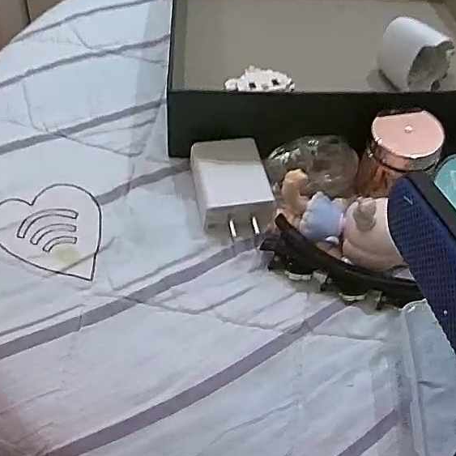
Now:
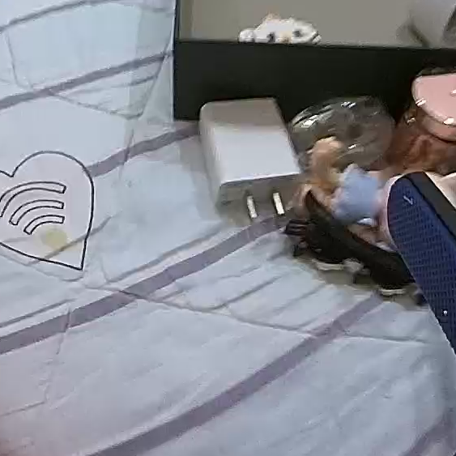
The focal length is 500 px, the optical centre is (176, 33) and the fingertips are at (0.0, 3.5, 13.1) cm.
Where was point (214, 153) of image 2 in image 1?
[202, 184]
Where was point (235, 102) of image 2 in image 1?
[220, 141]
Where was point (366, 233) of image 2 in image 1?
[331, 249]
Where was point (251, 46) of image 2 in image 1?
[234, 94]
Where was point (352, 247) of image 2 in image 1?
[320, 261]
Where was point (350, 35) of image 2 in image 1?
[321, 82]
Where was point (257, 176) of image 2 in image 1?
[238, 203]
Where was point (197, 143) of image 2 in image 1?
[188, 177]
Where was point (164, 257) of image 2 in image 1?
[160, 269]
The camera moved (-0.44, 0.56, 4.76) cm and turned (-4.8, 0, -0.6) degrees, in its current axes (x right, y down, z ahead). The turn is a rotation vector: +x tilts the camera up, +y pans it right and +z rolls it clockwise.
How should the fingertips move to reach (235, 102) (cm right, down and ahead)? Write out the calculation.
Same point in image 1: (220, 141)
Lens distortion: small
With the camera's turn undone = (220, 141) rotated by (4.8, 0, 0.6) degrees = (218, 98)
Disparity in x = 218 − 235 = -17 px
Pixels from centre = 218 − 176 = 42 px
Depth = (focal length × move right − pixels from centre × move ahead) ÷ disparity = (500 × (-0.44) − 42 × 4.76) ÷ (-17) = (-220 − 199.92) ÷ (-17) = -419.92 ÷ (-17) = 24.7 cm
Right of the camera = (x − centre x) × depth ÷ focal length = (235 − 176) × 24.7 ÷ 500 = 2.9 cm
Down from the camera = (y − centre y) × depth ÷ focal length = (102 − 33) × 24.7 ÷ 500 = 3.4 cm
From the fingertips = (right, down, depth) − fingertips = (2.9, 3.4, 24.7) − (0.0, 3.5, 13.1) = (2.9, -0.1, 11.6) cm
Between the fingers? no
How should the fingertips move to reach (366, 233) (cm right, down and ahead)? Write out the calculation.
Same point in image 1: (331, 249)
Lens distortion: too large to triangulate
Depth ≈ 19.6 cm
Right of the camera ≈ 8.4 cm
Down from the camera ≈ 8.8 cm
From the fingertips = (right, down, depth) − fingertips = (8.4, 8.8, 19.6) − (0.0, 3.5, 13.1) = (8.4, 5.3, 6.5) cm
Between the fingers? no
